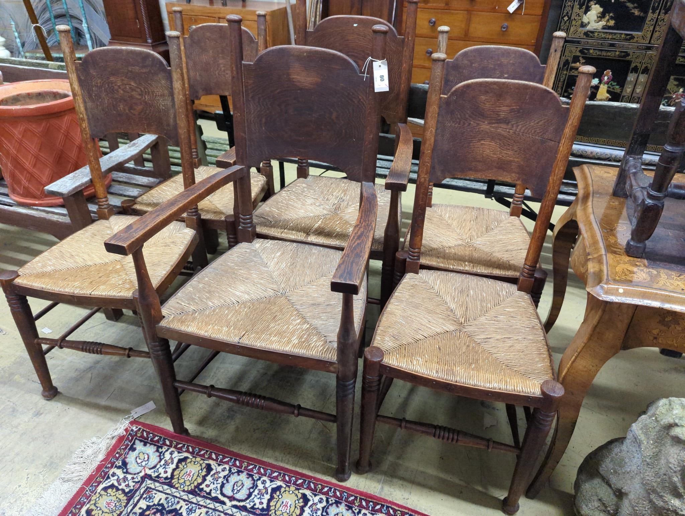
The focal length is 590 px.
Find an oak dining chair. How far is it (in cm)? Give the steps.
Position in the image: (477, 307)
Endpoints: (453, 440), (504, 81)
Size in the image = sqrt((504 - 453)**2 + (440 - 81)**2) = 363 px
True size ~ 97.7 cm
Distance from the camera = focal length * true size / size in the image = 590 * 97.7 / 363 = 158.8 cm
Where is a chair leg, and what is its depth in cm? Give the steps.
Position in the image: (345, 385)
Endpoints: (343, 480), (348, 294)
Size in the image = sqrt((348 - 343)**2 + (480 - 294)**2) = 186 px
True size ~ 47.9 cm
Distance from the camera = focal length * true size / size in the image = 590 * 47.9 / 186 = 151.9 cm
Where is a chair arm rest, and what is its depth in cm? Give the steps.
Position in the image: (169, 211)
Endpoints: (109, 251), (240, 166)
Size in the image = sqrt((240 - 109)**2 + (251 - 166)**2) = 156 px
True size ~ 41.6 cm
Distance from the camera = focal length * true size / size in the image = 590 * 41.6 / 156 = 157.3 cm
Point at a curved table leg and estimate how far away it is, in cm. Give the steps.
Position in the image: (582, 373)
Endpoints: (531, 497), (611, 303)
Size in the image = sqrt((611 - 531)**2 + (497 - 303)**2) = 210 px
True size ~ 49.6 cm
Distance from the camera = focal length * true size / size in the image = 590 * 49.6 / 210 = 139.4 cm
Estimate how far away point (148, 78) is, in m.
1.91
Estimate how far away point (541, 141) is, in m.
1.58
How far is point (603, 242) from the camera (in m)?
1.37
